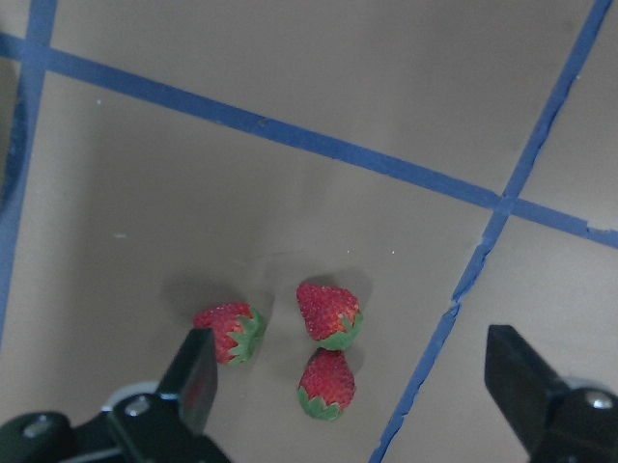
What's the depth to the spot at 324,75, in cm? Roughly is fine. Its depth is about 21 cm.
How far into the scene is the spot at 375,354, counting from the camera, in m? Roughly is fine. Roughly 0.27 m.
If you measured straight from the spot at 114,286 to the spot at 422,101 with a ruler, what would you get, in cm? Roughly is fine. Roughly 18 cm.
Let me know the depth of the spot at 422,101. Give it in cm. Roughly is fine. It's 22 cm away.
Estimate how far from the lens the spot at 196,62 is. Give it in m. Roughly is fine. Close to 0.20 m.
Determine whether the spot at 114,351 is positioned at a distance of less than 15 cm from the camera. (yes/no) no
